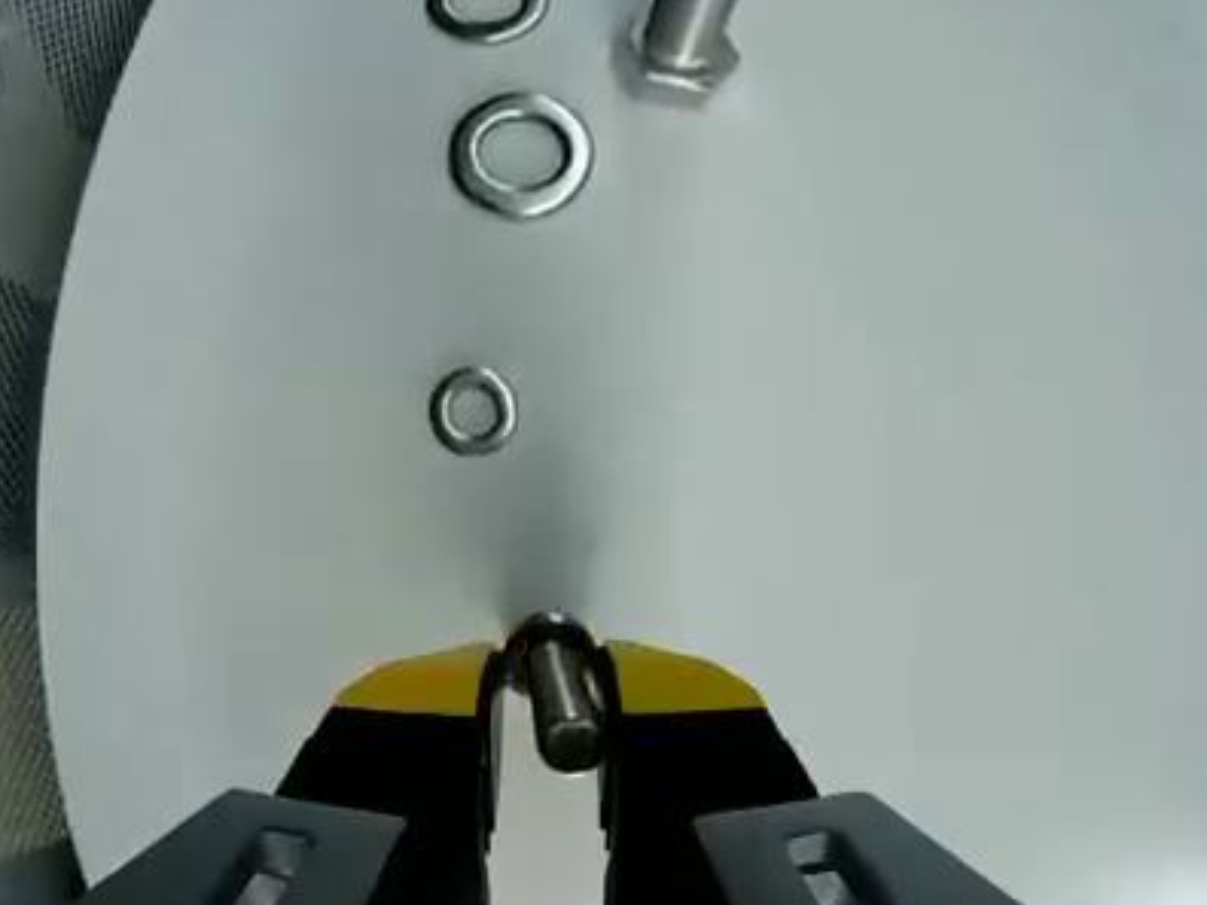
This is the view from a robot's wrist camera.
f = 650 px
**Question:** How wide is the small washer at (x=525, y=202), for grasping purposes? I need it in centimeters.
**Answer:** 3.5 cm

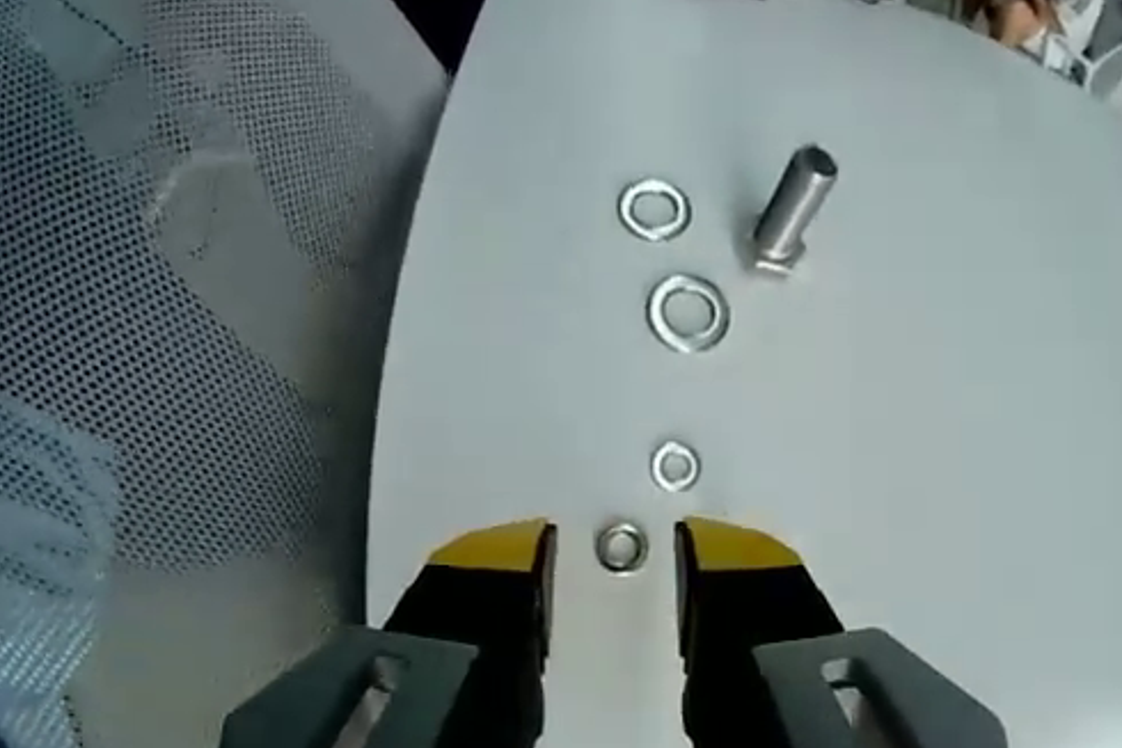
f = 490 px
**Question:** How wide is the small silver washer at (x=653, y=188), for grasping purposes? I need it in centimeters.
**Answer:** 3.5 cm

